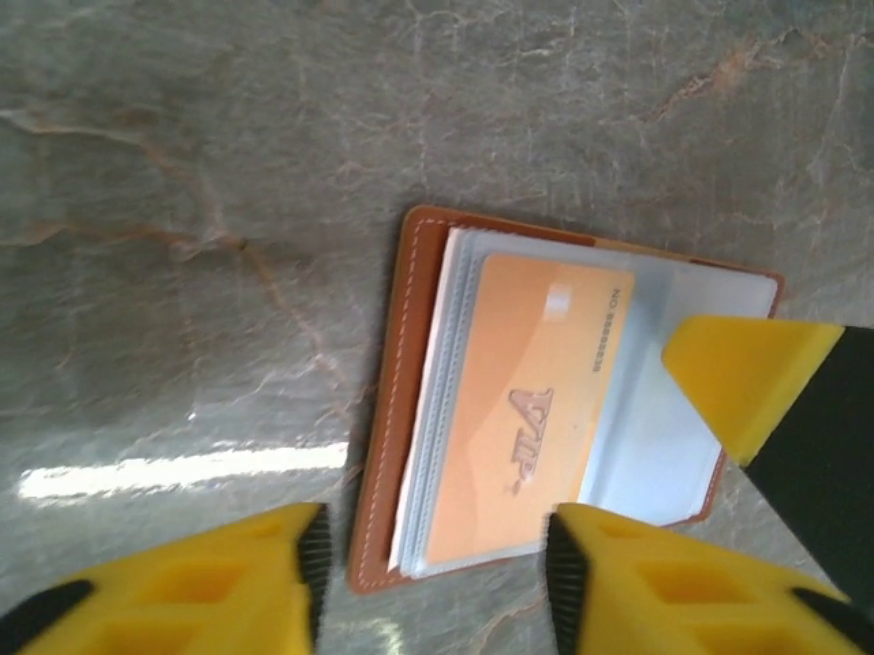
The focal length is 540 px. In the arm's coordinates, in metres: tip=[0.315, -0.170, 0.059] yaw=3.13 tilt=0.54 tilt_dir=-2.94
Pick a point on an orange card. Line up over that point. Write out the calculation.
Orange card: pixel (526, 396)
Going straight down, the gripper lands at: (339, 414)
Error right in the image ≈ 0.049 m
Error up in the image ≈ -0.003 m
Image right, in the arm's axes = (cos(yaw), sin(yaw)) = (cos(3.13), sin(3.13)) = (-1.000, 0.012)
Image up, in the arm's axes = (-sin(yaw), cos(yaw)) = (-0.012, -1.000)
Move = error right · image right + error up · image up = 0.049 · (-1.000, 0.012) + (-0.003) · (-0.012, -1.000) = (-0.049, 0.004) m
Target = tip + move = (0.315, -0.170) + (-0.049, 0.004) = (0.266, -0.166) m
Length of the move = √((-0.049)² + 0.004²) = 0.049 m
Lined up before the move (within 0.02 m)? 0.049 ≥ 0.02, so no
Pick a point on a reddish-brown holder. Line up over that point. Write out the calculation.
Reddish-brown holder: pixel (387, 410)
Going straight down, the gripper lands at: (339, 414)
Error right in the image ≈ 0.010 m
Error up in the image ≈ 0.001 m
Image right, in the arm's axes = (cos(yaw), sin(yaw)) = (cos(3.13), sin(3.13)) = (-1.000, 0.012)
Image up, in the arm's axes = (-sin(yaw), cos(yaw)) = (-0.012, -1.000)
Move = error right · image right + error up · image up = 0.010 · (-1.000, 0.012) + 0.001 · (-0.012, -1.000) = (-0.010, -0.001) m
Target = tip + move = (0.315, -0.170) + (-0.010, -0.001) = (0.305, -0.171) m
Length of the move = √((-0.010)² + (-0.001)²) = 0.010 m
Lined up before the move (within 0.02 m)? 0.010 < 0.02, so yes
